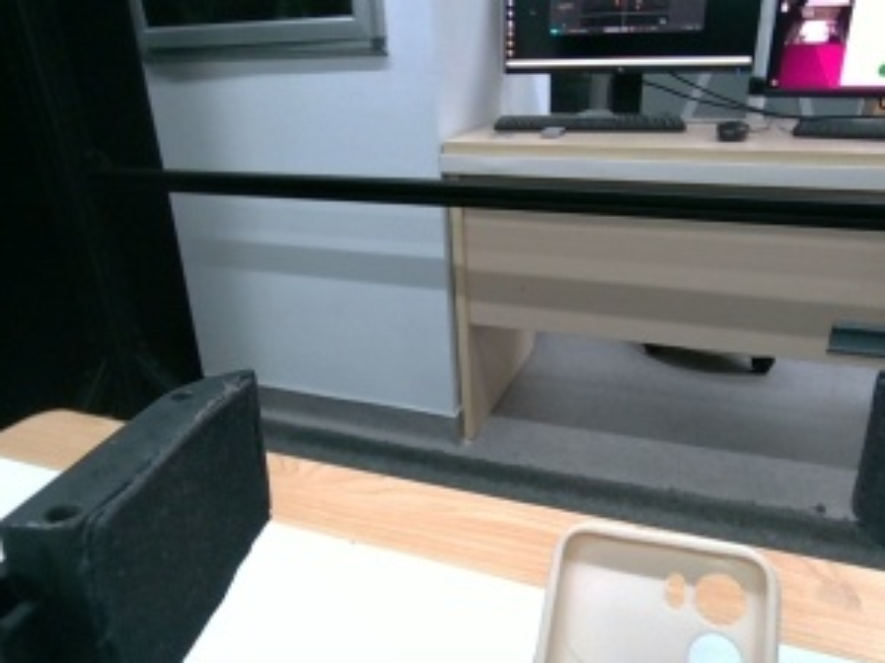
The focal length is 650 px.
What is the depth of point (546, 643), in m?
0.234
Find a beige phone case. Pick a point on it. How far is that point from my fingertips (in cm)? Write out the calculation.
Where the fingertips would meet: pixel (552, 391), depth ~ 11.2 cm
Beige phone case: pixel (652, 620), depth ~ 23.6 cm
Ahead = object depth - fingertip depth = 23.6 - 11.2 = 12.4 cm
Right of the fingertips ~ 4.7 cm
Down from the fingertips ~ 9.1 cm
Total distance = sqrt(ahead**2 + right**2 + down**2) = sqrt(12.4**2 + 4.7**2 + 9.1**2) = 16.1 cm
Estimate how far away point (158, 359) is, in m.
1.508
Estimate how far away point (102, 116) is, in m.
1.288
